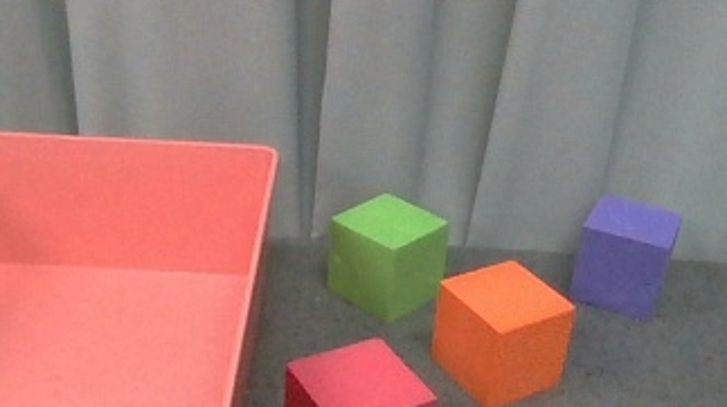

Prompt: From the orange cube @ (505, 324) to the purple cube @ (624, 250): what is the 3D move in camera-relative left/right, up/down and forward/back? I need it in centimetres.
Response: right 10.3 / up 5.3 / forward 10.4

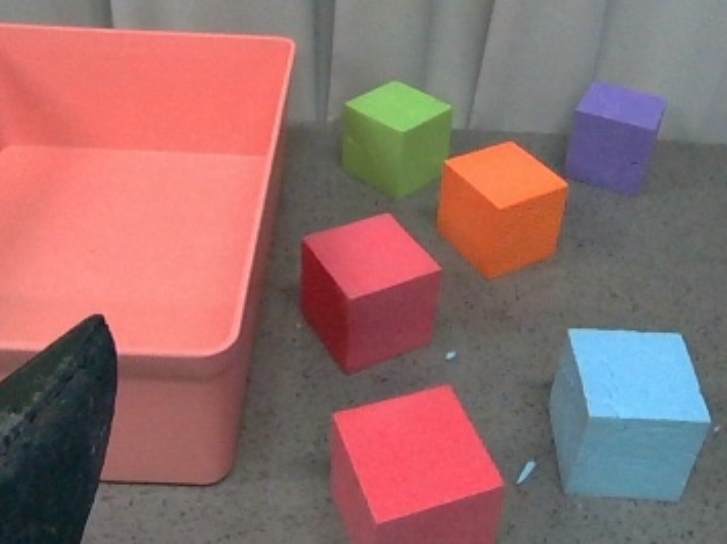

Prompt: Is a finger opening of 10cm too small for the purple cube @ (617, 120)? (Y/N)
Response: N

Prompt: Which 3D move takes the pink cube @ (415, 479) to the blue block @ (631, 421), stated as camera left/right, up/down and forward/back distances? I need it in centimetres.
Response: right 10.3 / up 1.5 / forward 3.3

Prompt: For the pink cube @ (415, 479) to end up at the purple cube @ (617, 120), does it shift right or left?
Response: right

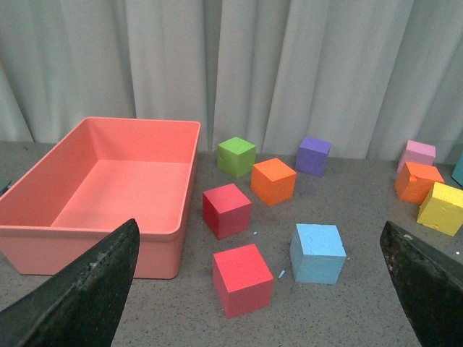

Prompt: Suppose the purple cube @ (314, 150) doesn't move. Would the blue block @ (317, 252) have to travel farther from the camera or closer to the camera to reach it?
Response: farther

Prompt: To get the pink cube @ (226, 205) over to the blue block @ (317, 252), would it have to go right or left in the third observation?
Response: right

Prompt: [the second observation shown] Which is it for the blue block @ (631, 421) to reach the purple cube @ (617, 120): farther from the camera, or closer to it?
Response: farther

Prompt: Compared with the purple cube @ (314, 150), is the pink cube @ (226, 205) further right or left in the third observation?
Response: left

